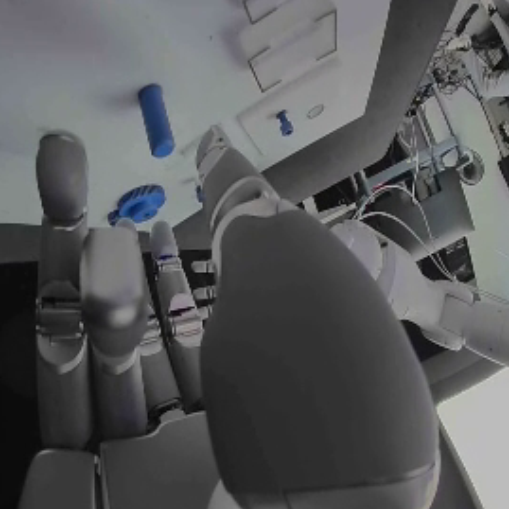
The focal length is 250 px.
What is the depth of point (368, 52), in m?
0.20
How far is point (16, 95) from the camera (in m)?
0.10
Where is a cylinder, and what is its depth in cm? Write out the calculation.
Location: (156, 120)
Opposite edges: (147, 85), (165, 155)
Apparent size = √((165 - 147)² + (155 - 85)²) = 72 px
Actual size ≈ 4.1 cm
Distance = focal length · actual size / apparent size = 250 · 4.1 / 72 = 14.2 cm
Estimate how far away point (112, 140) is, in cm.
17.9
